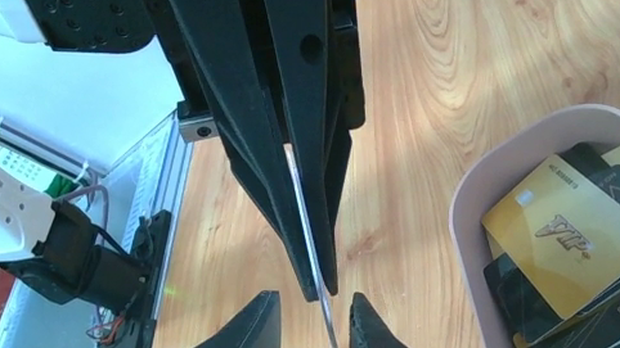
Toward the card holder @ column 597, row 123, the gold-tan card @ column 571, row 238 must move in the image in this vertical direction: up.
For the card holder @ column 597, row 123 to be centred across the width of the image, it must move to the left.
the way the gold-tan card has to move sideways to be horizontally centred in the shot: left.
